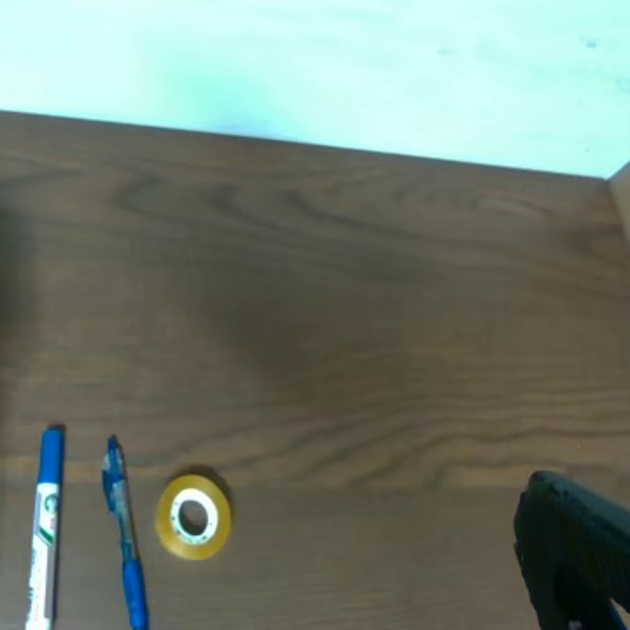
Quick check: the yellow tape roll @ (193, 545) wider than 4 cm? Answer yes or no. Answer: yes
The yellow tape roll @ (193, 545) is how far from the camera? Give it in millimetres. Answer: The camera sees the yellow tape roll @ (193, 545) at a depth of 398 mm.
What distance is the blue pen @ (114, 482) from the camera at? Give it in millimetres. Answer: The blue pen @ (114, 482) has a depth from the camera of 419 mm.
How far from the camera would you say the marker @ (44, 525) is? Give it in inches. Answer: The camera is separated from the marker @ (44, 525) by 15.3 in.
